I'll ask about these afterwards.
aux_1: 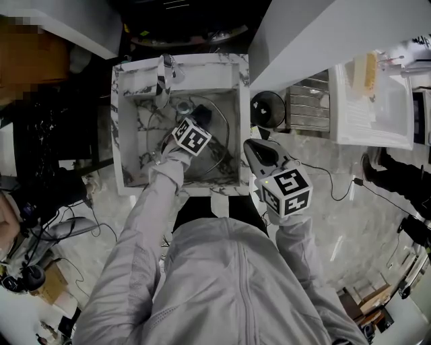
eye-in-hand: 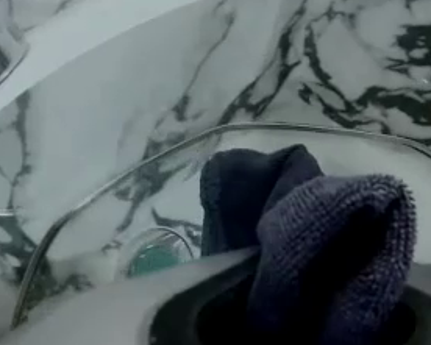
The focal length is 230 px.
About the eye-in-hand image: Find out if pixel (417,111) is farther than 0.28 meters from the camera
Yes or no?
No.

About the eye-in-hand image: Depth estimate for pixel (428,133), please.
0.116 meters.

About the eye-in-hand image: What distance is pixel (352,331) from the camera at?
0.066 meters.

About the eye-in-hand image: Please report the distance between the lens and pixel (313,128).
0.195 meters.

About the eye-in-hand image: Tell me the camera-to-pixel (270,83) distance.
0.181 meters.

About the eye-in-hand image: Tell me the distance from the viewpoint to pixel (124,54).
0.103 meters.

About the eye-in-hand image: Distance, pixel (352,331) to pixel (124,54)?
0.143 meters.

